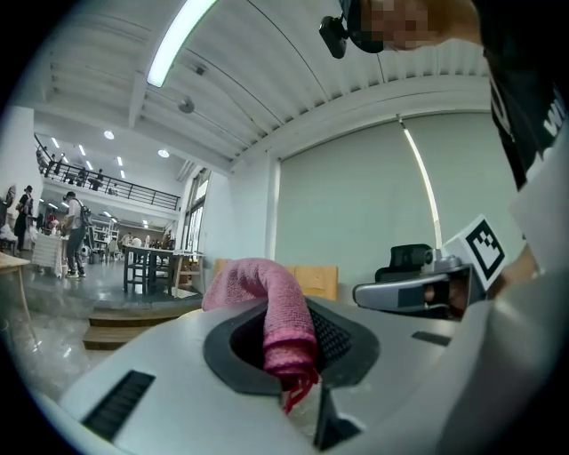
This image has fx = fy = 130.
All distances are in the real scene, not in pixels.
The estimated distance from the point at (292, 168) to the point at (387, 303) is 2.00 m.
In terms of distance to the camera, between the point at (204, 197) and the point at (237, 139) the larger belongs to the point at (204, 197).
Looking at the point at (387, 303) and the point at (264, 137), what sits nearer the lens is the point at (387, 303).
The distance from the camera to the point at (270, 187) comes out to 1.84 m.
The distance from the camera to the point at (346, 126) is 1.39 m.
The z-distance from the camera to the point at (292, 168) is 1.86 m.
